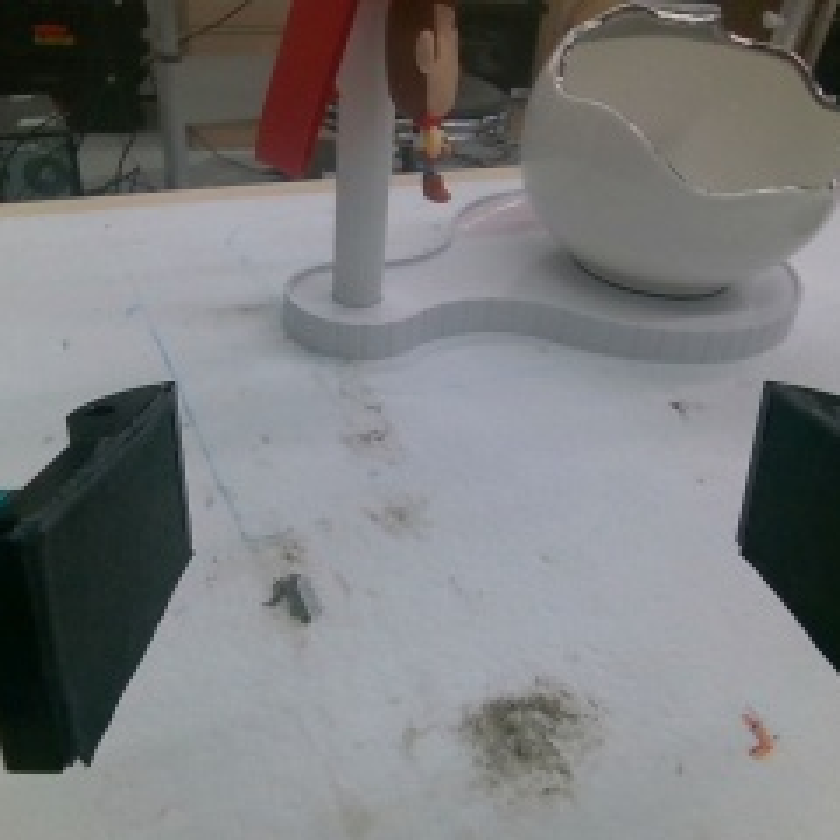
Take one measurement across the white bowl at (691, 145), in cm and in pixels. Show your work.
Actual span: about 12.3 cm
Opposite edges: (545, 73), (810, 237)
Apparent span = sqrt((810 - 545)^2 + (237 - 73)^2) = 312 px
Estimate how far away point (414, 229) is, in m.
0.376
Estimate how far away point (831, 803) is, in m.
0.163
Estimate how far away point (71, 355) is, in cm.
28.0
